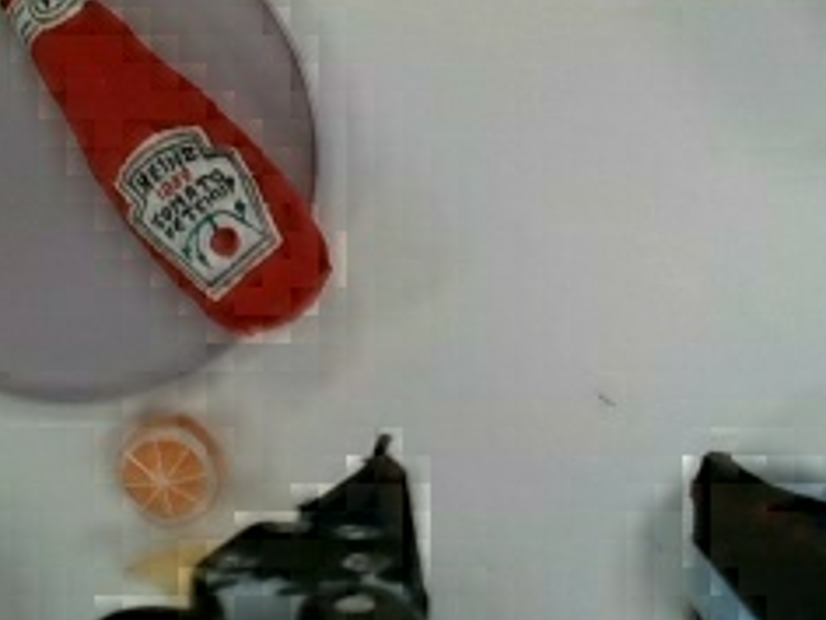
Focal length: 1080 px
Q: Would pulling the ketchup to the left bring it closer to the centre of the photo?
(a) yes
(b) no
A: b
Q: If this image were projected onto a see-through screen, is the ketchup on the right or left for viewers behind the screen?
(a) left
(b) right
A: b
